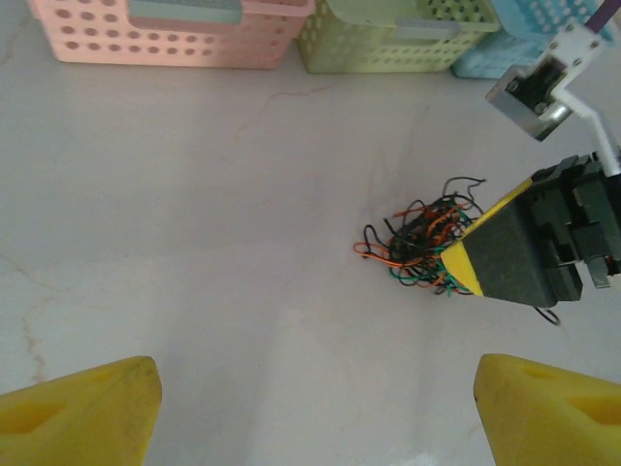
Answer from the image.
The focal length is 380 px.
**Question:** Does a leftward nudge carry the pink basket at (x=87, y=31) toward the centre or away from the centre of the image?
**Answer:** away from the centre

**Question:** Should a centred tool travel towards or away from the right side of the frame to grab the pink basket at (x=87, y=31)?
**Answer:** away from

